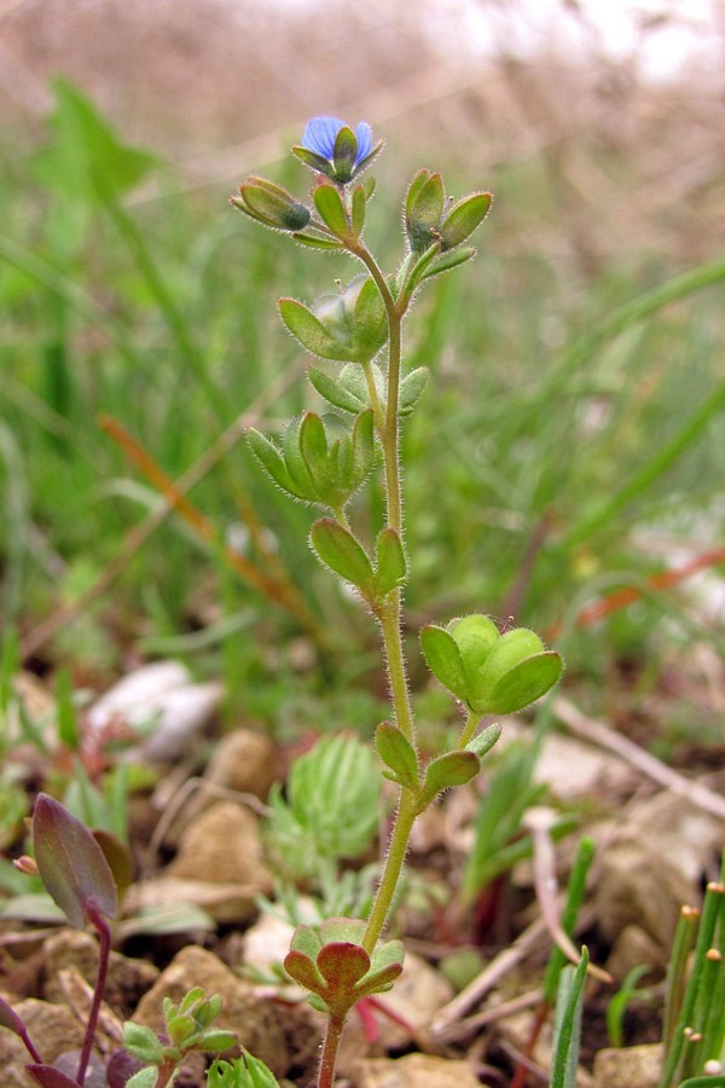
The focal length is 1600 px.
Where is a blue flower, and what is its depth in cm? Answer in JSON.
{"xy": [337, 148], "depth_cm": 9.5}
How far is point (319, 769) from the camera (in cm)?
13.1
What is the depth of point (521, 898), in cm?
15.2
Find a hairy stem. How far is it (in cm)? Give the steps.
Position in the image: (390, 869)
Edges: (369, 954), (411, 796)
Span in the image = √((411 − 369)² + (954 − 796)²) = 163 px
True span ≈ 1.0 cm
Depth = focal length × true span / span in the image = 1600 × 1.0 / 163 = 9.8 cm
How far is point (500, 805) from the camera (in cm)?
14.2
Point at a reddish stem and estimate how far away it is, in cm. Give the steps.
Position in the image: (98, 989)
Edges: (81, 1086), (98, 909)
Span in the image = √((98 − 81)² + (1086 − 909)²) = 178 px
True span ≈ 1.2 cm
Depth = focal length × true span / span in the image = 1600 × 1.2 / 178 = 10.8 cm
